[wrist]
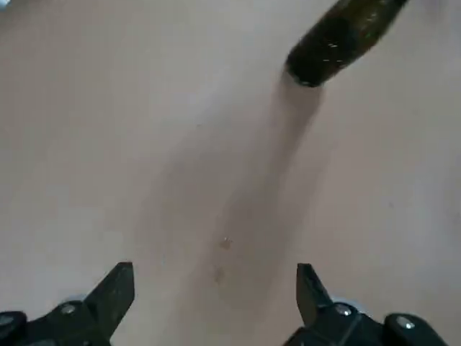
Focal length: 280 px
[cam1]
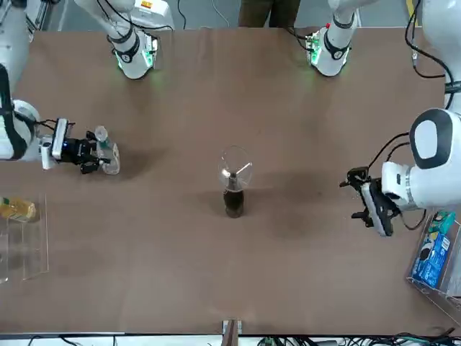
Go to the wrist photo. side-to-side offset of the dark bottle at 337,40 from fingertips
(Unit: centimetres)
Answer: right by 15.7 centimeters
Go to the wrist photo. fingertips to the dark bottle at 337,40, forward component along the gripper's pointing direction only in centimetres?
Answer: 27.7 centimeters
